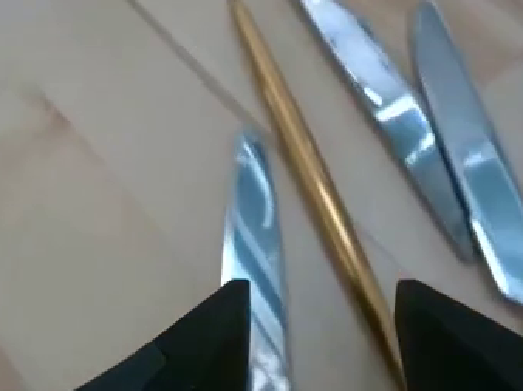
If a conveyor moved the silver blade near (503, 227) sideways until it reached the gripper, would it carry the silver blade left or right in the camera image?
left
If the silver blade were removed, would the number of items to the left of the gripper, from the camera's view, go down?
no
